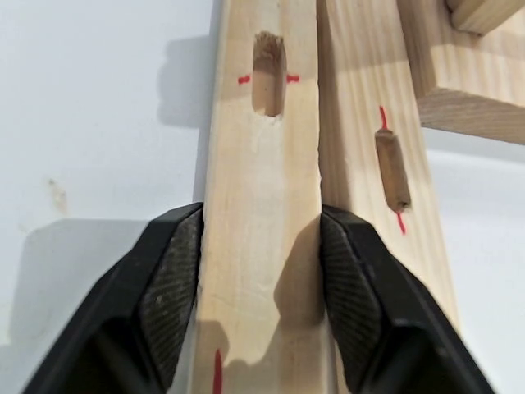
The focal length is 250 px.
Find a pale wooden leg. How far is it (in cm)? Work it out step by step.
Location: (262, 139)
Endpoints: (204, 197), (320, 197)
Apparent size = 320 - 204 = 116 px
True size ≈ 4.1 cm
Depth = focal length · true size / apparent size = 250 · 4.1 / 116 = 8.8 cm
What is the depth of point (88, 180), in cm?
9.9
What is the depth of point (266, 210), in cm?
8.6
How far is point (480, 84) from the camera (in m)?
0.12
